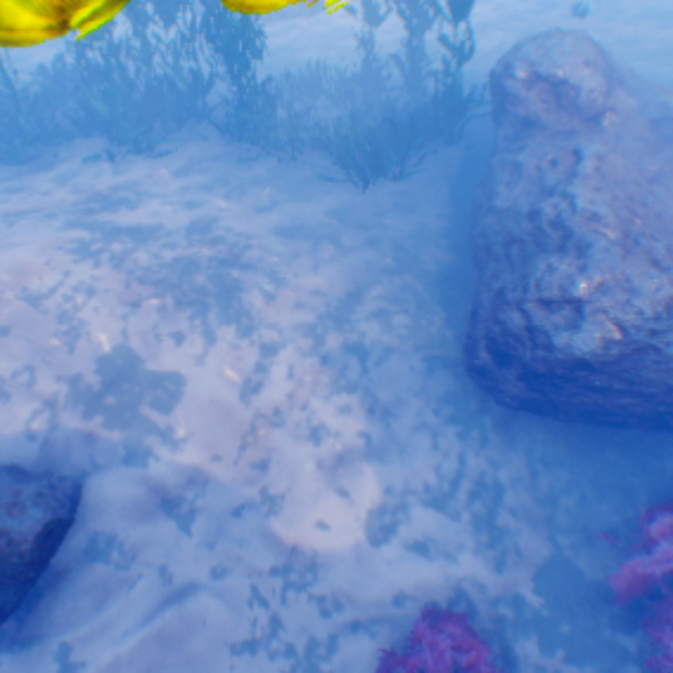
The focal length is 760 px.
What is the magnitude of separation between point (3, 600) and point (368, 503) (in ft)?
13.0

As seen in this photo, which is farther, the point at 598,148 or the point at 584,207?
the point at 598,148

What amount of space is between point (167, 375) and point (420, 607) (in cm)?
392

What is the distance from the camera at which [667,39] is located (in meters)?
17.7

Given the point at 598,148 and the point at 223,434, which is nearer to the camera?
the point at 223,434

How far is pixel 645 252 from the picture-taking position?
932 cm

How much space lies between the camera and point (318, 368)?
9.62m

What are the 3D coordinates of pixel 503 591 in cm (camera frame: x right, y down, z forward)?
(173, 271, 852)

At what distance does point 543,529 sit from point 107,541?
4846 mm

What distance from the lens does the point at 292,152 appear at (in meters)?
13.3

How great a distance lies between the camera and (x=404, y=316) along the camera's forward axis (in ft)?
34.1

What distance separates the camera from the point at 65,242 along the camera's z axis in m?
10.4

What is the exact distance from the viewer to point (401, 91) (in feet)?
52.5

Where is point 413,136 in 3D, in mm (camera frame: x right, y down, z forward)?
(1216, -3354, 12699)

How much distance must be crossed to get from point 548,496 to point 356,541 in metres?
2.37

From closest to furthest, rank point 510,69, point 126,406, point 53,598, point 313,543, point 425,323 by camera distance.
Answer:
point 53,598, point 313,543, point 126,406, point 425,323, point 510,69

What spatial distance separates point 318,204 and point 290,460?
4778 mm

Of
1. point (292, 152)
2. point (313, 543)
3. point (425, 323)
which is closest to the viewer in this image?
point (313, 543)

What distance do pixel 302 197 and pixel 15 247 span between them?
4.56 meters

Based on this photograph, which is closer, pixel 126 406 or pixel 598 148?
pixel 126 406

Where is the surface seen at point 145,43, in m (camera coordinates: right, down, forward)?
(-3.67, -5.59, 13.89)

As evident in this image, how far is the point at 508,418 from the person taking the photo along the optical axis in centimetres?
972

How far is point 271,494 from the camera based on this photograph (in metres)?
8.53
